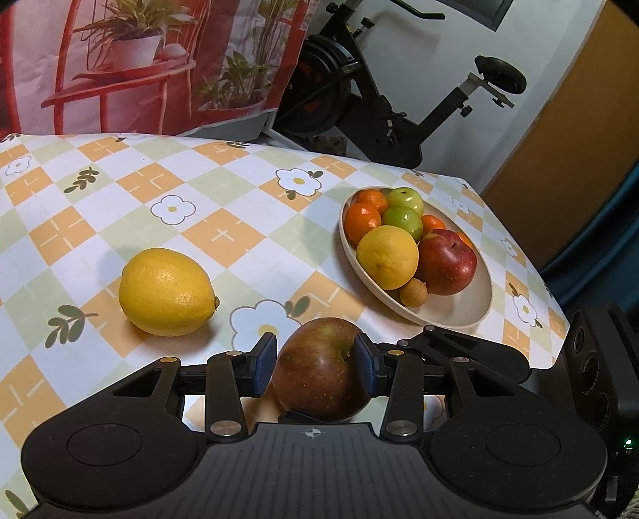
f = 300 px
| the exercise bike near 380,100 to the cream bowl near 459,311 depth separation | 67.8 cm. |
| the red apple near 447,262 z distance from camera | 25.5 cm. |
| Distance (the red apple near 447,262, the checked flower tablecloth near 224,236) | 20.5 cm. |
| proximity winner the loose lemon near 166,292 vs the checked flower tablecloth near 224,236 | The loose lemon. |
